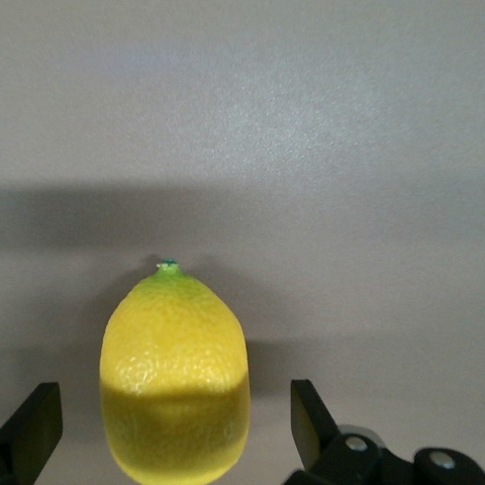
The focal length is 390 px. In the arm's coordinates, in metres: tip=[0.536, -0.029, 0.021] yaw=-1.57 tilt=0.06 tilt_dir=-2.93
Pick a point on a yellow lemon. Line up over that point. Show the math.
Yellow lemon: pixel (174, 378)
Going straight down, the gripper lands at: (176, 386)
Error right in the picture ≈ 0.001 m
Error up in the picture ≈ 0.022 m
Picture right, in the arm's axes = (cos(yaw), sin(yaw)) = (cos(-1.57), sin(-1.57)) = (0.001, -1.000)
Picture up, in the arm's axes = (-sin(yaw), cos(yaw)) = (1.000, 0.001)
Move = error right · picture right + error up · picture up = 0.001 · (0.001, -1.000) + 0.022 · (1.000, 0.001) = (0.022, -0.001) m
New position = tip + move = (0.536, -0.029) + (0.022, -0.001) = (0.558, -0.030) m
Distance to move = √(0.022² + (-0.001)²) = 0.022 m
Lined up to begin with (within 0.02 m)? 0.022 ≥ 0.02, so no
